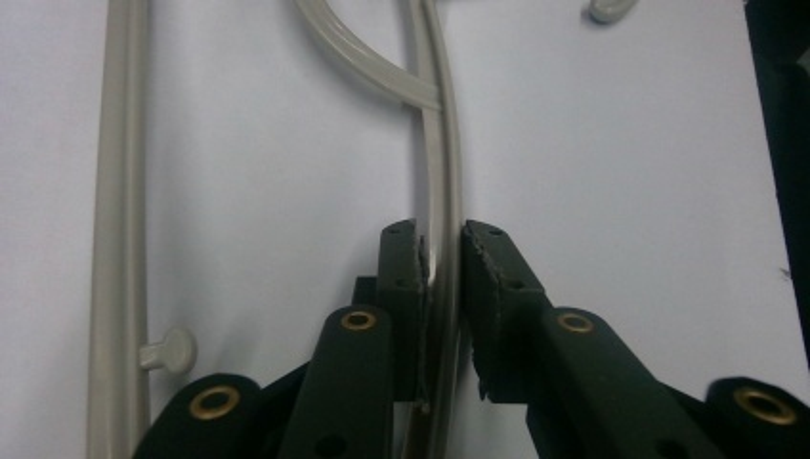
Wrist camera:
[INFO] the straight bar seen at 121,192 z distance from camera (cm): 9.2
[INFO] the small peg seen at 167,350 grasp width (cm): 1.0
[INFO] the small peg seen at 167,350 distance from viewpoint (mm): 81
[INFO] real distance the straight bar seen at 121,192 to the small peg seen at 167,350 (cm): 3.8
